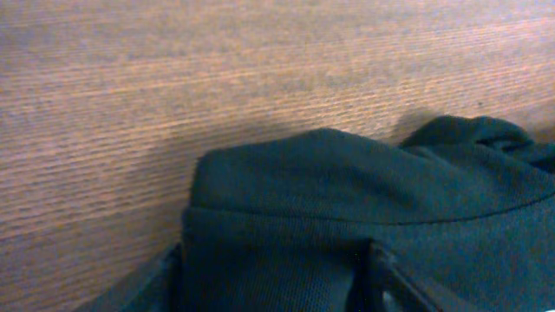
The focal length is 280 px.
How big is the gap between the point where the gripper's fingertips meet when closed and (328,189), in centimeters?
3.0

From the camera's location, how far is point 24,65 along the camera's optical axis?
115 mm

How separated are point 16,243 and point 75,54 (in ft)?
0.258

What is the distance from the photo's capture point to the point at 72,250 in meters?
0.098

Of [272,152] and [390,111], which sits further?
[390,111]

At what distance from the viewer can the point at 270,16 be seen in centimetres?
14.9

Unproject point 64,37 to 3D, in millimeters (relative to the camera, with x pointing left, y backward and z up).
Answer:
(94, -123, 52)

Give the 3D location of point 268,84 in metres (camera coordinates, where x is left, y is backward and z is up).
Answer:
(0.005, -0.135, 0.035)

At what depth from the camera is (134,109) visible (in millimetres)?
119

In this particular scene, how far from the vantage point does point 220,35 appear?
0.456ft

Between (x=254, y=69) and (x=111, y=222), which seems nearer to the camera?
(x=111, y=222)

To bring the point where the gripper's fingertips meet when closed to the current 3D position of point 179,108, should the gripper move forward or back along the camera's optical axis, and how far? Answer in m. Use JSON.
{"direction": "forward", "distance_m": 0.027}

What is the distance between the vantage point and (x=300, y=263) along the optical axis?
0.287ft

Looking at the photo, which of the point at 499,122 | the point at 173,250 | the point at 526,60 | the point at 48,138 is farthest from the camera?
the point at 526,60

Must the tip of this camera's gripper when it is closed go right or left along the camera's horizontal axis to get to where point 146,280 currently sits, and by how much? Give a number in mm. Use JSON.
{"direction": "left", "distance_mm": 31}

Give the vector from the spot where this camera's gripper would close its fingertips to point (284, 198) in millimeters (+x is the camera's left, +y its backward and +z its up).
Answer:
(-3, -2, 19)

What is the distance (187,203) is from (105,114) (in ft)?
0.166

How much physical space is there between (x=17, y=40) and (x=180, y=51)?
6.6 centimetres

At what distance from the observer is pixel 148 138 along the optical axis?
11.6 centimetres

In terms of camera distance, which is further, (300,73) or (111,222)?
(300,73)

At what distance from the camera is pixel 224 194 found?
96 mm

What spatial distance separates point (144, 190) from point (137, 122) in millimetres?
29

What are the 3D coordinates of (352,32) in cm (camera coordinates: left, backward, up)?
(-4.2, -15.7, 7.0)

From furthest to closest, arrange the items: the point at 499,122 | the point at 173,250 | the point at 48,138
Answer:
the point at 499,122 → the point at 48,138 → the point at 173,250

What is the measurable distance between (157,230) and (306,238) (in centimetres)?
5.7

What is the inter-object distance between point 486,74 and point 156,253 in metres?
0.201

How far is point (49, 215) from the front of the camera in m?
0.100
